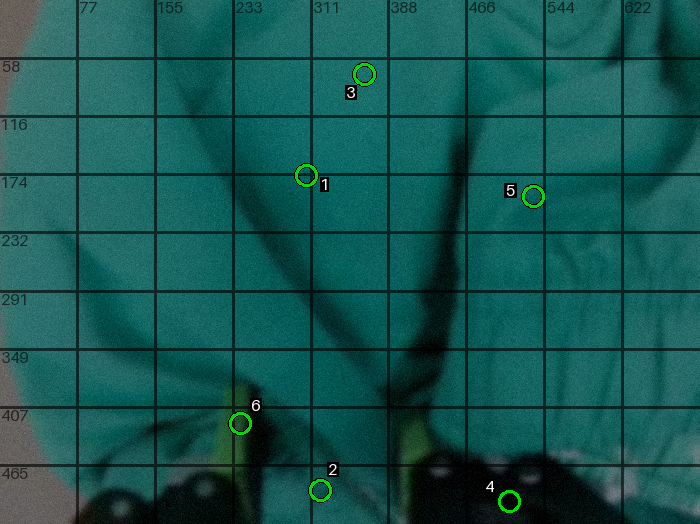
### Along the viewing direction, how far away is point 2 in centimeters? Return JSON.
{"estimate_cm": 13.2}

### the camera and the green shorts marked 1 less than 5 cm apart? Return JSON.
{"estimate": false}

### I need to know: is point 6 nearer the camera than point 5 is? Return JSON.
{"estimate": false}

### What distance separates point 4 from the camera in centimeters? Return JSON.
{"estimate_cm": 9.5}

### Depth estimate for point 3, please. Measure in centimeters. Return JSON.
{"estimate_cm": 10.4}

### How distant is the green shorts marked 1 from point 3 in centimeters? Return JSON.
{"estimate_cm": 2.3}

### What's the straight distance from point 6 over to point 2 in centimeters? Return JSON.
{"estimate_cm": 3.0}

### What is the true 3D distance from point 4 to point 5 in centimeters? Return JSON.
{"estimate_cm": 5.5}

